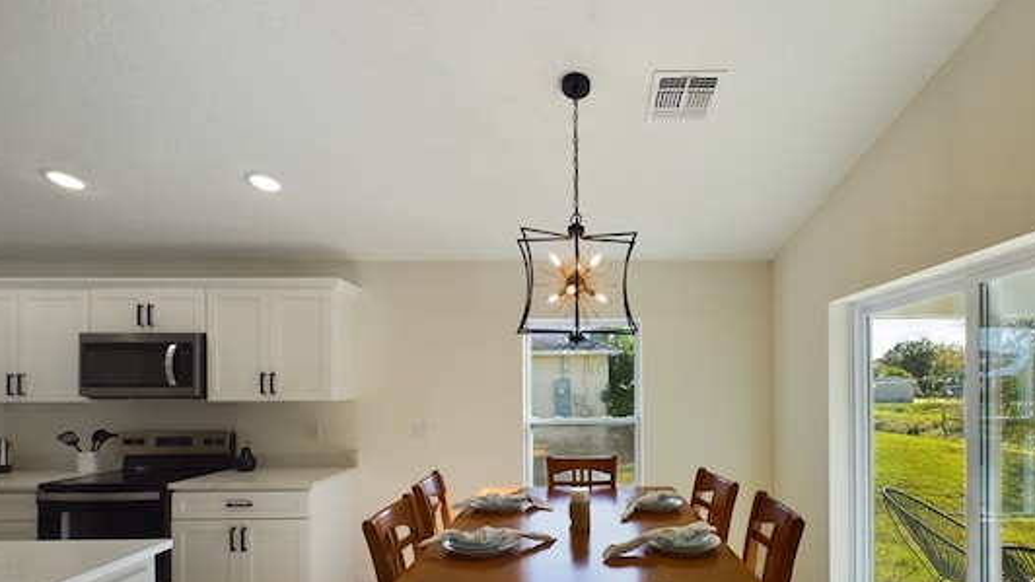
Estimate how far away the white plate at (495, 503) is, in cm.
259.4
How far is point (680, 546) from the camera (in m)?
1.948
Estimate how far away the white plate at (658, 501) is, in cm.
259.6
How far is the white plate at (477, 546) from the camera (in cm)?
194.0
